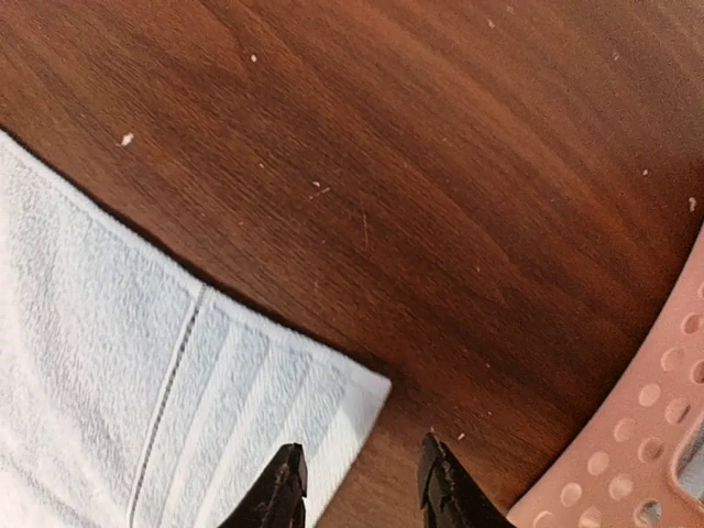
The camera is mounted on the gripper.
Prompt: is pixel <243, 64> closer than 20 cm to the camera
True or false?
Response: true

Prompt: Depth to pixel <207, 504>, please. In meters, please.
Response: approximately 0.122 m

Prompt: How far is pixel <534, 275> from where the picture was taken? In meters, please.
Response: approximately 0.115 m

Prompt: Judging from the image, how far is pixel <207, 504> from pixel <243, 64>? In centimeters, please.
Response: approximately 16.7 cm

